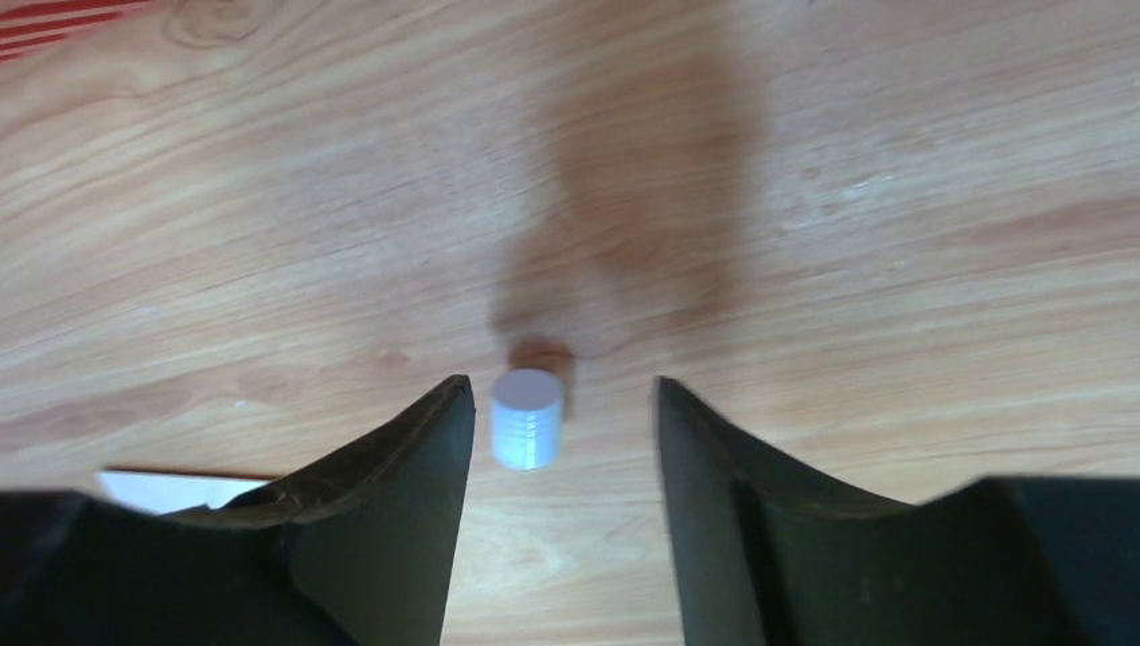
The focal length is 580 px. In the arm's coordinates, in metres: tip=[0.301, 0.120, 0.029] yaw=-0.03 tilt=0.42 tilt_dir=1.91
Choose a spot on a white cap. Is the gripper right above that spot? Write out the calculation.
White cap: at (528, 389)
Going straight down, the gripper lands at: (552, 355)
Gap right in the image ≈ -0.005 m
Gap up in the image ≈ -0.006 m
Image right, in the arm's axes = (cos(yaw), sin(yaw)) = (cos(-0.03), sin(-0.03)) = (1.000, -0.030)
Image up, in the arm's axes = (-sin(yaw), cos(yaw)) = (0.030, 1.000)
Move = gap right * image right + gap up * image up = -0.005 * (1.000, -0.030) + (-0.006) * (0.030, 1.000) = (-0.005, -0.006) m
Goal = tip + move = (0.301, 0.120) + (-0.005, -0.006) = (0.296, 0.114) m
Distance to move = sqrt((-0.005)^2 + (-0.006)^2) = 0.008 m
Lined up (within 0.02 m)? 0.008 < 0.02, so yes
